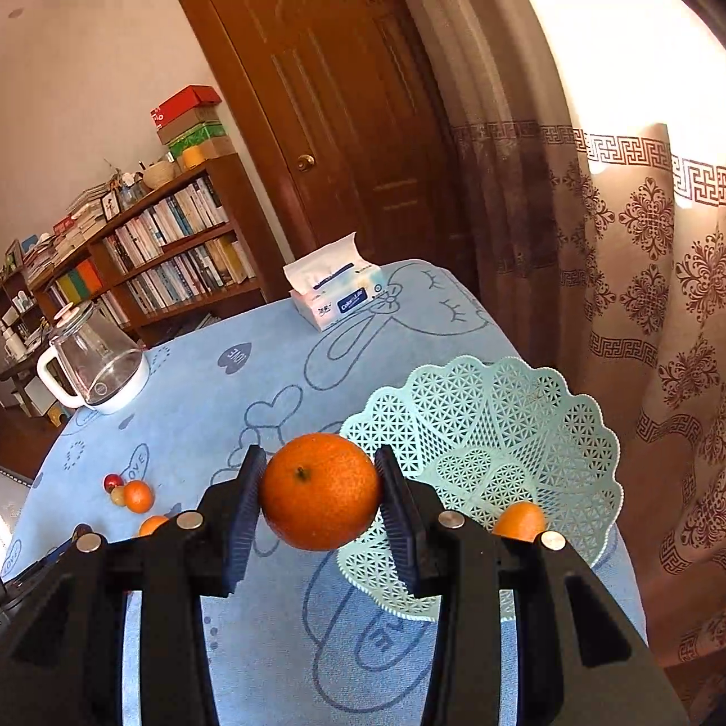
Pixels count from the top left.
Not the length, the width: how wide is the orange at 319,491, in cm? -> 3.8
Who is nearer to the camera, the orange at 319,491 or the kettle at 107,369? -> orange
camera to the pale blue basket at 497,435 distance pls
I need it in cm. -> 26.6
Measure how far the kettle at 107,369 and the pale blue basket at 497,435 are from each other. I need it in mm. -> 599
